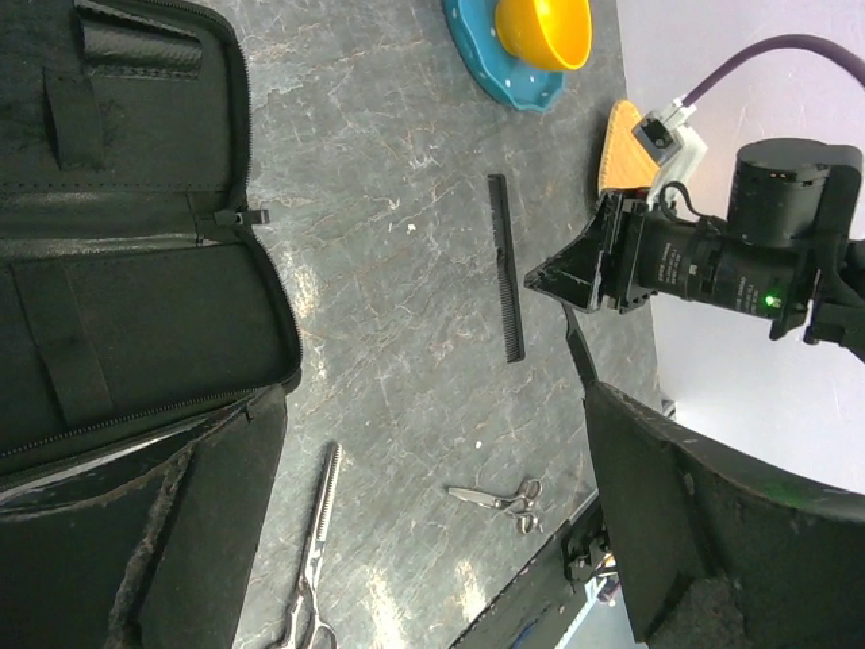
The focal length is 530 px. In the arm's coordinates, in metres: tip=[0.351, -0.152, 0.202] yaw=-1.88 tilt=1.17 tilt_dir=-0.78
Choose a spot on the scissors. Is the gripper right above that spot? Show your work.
Scissors: at (304, 594)
Spot straight below the gripper: (189, 384)
Gap right in the image ≈ 0.089 m
Gap up in the image ≈ -0.137 m
Image right, in the arm's axes = (cos(yaw), sin(yaw)) = (cos(-1.88), sin(-1.88)) = (-0.304, -0.953)
Image up, in the arm's axes = (-sin(yaw), cos(yaw)) = (0.953, -0.304)
Move = gap right × image right + gap up × image up = 0.089 × (-0.304, -0.953) + (-0.137) × (0.953, -0.304) = (-0.158, -0.043) m
Target = tip + move = (0.351, -0.152) + (-0.158, -0.043) = (0.193, -0.195) m
Distance to move = √((-0.158)² + (-0.043)²) = 0.164 m
Lined up (within 0.02 m)? 0.164 ≥ 0.02, so no
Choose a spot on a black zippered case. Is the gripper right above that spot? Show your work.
Black zippered case: at (149, 330)
Spot straight below the gripper: (189, 384)
Gap right in the image ≈ -0.019 m
Gap up in the image ≈ 0.026 m
Image right, in the arm's axes = (cos(yaw), sin(yaw)) = (cos(-1.88), sin(-1.88)) = (-0.304, -0.953)
Image up, in the arm's axes = (-sin(yaw), cos(yaw)) = (0.953, -0.304)
Move = gap right × image right + gap up × image up = -0.019 × (-0.304, -0.953) + 0.026 × (0.953, -0.304) = (0.031, 0.010) m
Target = tip + move = (0.351, -0.152) + (0.031, 0.010) = (0.382, -0.142) m
Distance to move = √(0.031² + 0.010²) = 0.033 m
Lined up (within 0.02 m)? 0.033 ≥ 0.02, so no
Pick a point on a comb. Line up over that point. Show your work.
Comb: at (508, 290)
Spot straight below the gripper: (189, 384)
Gap right in the image ≈ 0.316 m
Gap up in the image ≈ 0.085 m
Image right, in the arm's axes = (cos(yaw), sin(yaw)) = (cos(-1.88), sin(-1.88)) = (-0.304, -0.953)
Image up, in the arm's axes = (-sin(yaw), cos(yaw)) = (0.953, -0.304)
Move = gap right × image right + gap up × image up = 0.316 × (-0.304, -0.953) + 0.085 × (0.953, -0.304) = (-0.015, -0.327) m
Target = tip + move = (0.351, -0.152) + (-0.015, -0.327) = (0.336, -0.479) m
Distance to move = √((-0.015)² + (-0.327)²) = 0.327 m
Lined up before moving (within 0.02 m)? 0.327 ≥ 0.02, so no
